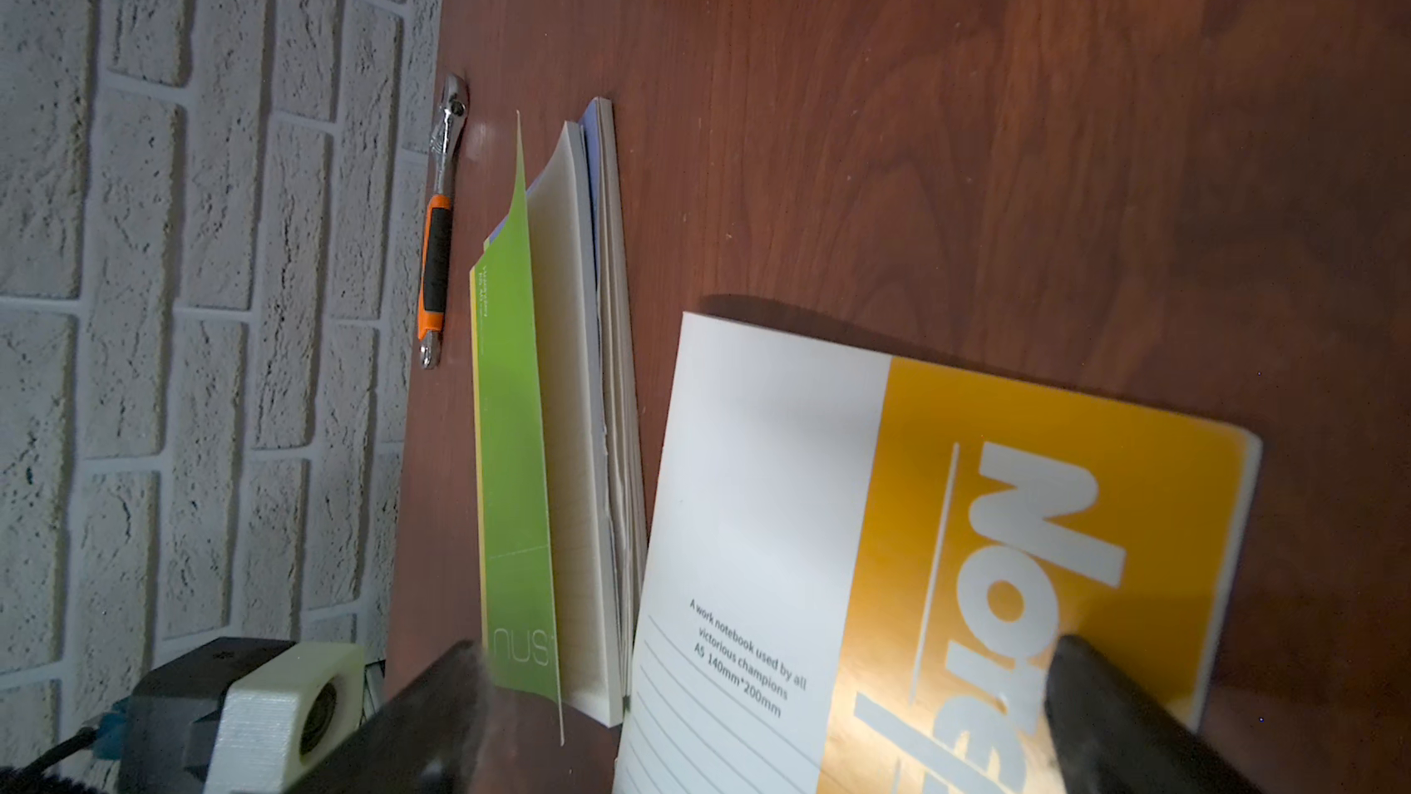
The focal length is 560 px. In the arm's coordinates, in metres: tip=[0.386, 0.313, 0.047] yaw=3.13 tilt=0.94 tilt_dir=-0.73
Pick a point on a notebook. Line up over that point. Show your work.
Notebook: at (906, 517)
Going straight down, the gripper lands at: (898, 621)
Offset right in the picture ≈ 0.003 m
Offset up in the picture ≈ 0.021 m
Picture right, in the arm's axes = (cos(yaw), sin(yaw)) = (cos(3.13), sin(3.13)) = (-1.000, 0.012)
Picture up, in the arm's axes = (-sin(yaw), cos(yaw)) = (-0.012, -1.000)
Move = offset right * picture right + offset up * picture up = 0.003 * (-1.000, 0.012) + 0.021 * (-0.012, -1.000) = (-0.003, -0.021) m
Target = tip + move = (0.386, 0.313) + (-0.003, -0.021) = (0.383, 0.292) m
Distance to move = sqrt((-0.003)^2 + (-0.021)^2) = 0.021 m
Already lined up (within 0.02 m)? 0.021 >= 0.02, so no
